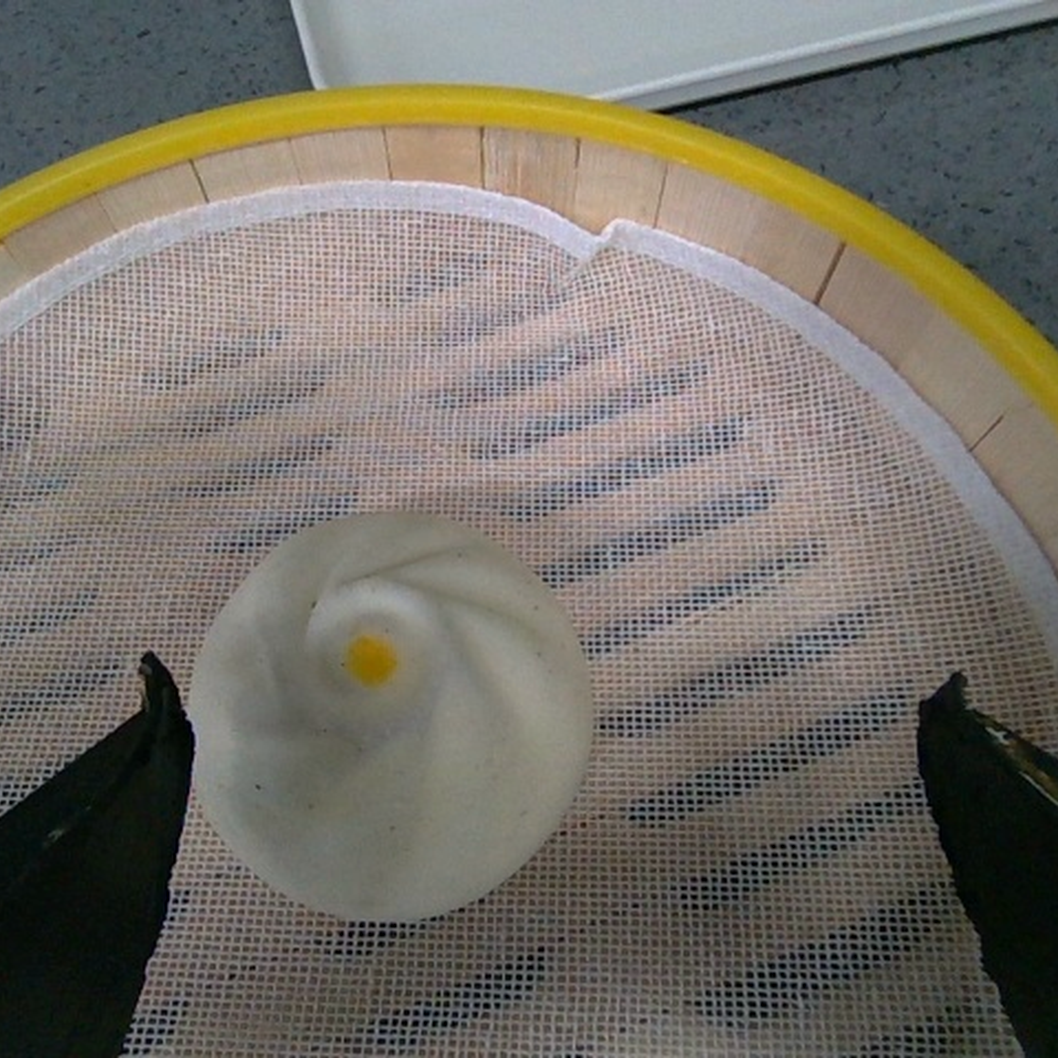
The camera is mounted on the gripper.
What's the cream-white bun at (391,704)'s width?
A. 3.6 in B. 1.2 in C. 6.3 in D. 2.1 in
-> D. 2.1 in
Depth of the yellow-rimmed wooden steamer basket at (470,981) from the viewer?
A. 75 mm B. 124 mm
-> B. 124 mm
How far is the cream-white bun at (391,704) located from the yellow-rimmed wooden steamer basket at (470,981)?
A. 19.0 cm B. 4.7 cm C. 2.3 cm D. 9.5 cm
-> B. 4.7 cm
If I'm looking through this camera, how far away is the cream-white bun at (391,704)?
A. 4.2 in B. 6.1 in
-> A. 4.2 in
